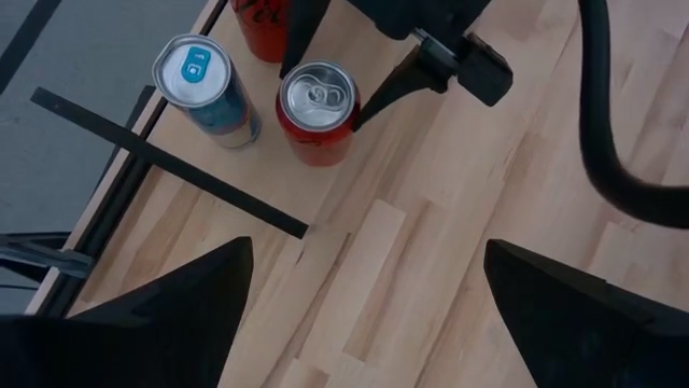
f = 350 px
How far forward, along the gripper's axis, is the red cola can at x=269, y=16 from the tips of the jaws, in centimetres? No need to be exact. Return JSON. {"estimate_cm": 23}
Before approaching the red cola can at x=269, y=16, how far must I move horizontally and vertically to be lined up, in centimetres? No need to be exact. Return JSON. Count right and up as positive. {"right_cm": -8, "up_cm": 10}
